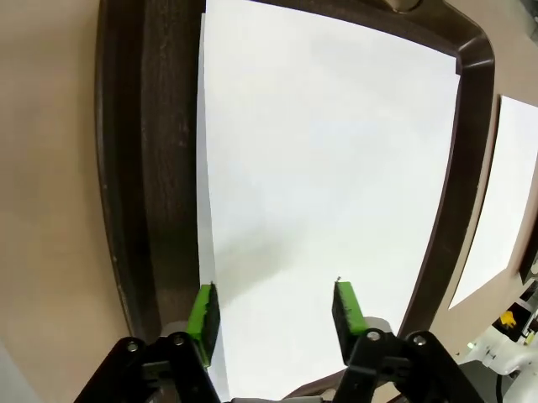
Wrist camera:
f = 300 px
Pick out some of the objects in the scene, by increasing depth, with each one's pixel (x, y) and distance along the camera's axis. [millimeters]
- dark brown tray: [147, 51], 123 mm
- white paper sheet: [329, 140], 179 mm
- white paper sheet: [515, 150], 310 mm

